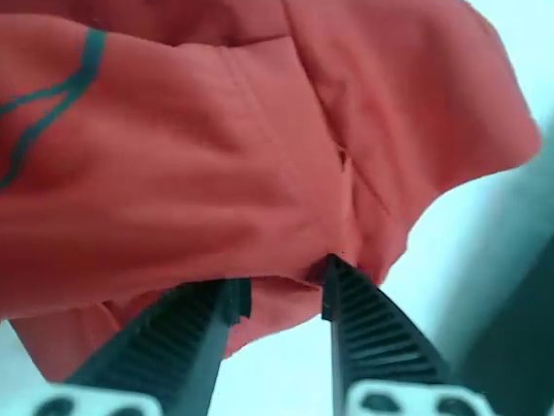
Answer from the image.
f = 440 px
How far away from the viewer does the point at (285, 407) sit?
168 mm
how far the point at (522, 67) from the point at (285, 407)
158 mm
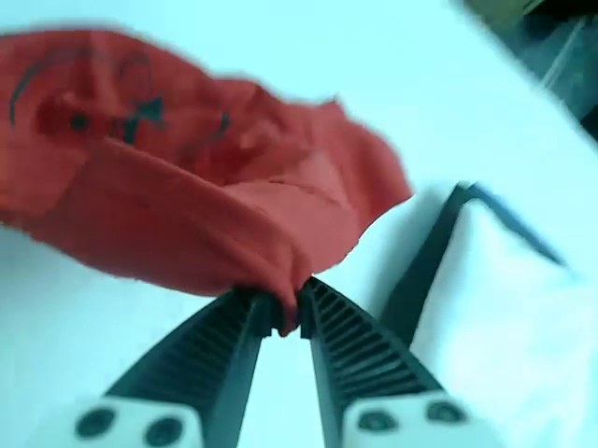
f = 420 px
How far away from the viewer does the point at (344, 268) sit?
306 mm
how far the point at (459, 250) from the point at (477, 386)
85 mm
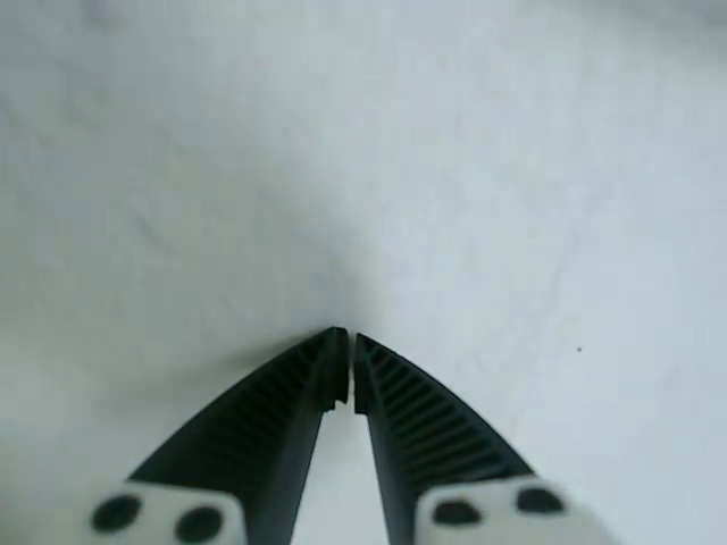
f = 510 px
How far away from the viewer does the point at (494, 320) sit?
128 mm
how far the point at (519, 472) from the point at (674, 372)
80 mm
